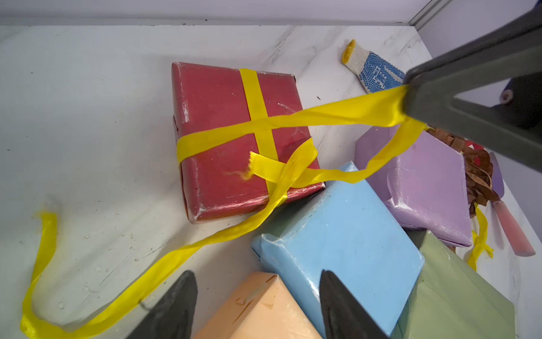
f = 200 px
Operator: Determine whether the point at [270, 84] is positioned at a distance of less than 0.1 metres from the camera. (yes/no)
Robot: no
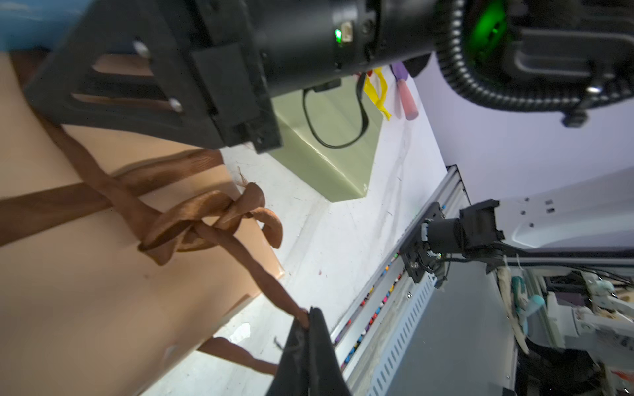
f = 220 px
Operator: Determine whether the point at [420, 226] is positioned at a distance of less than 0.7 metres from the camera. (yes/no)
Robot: yes
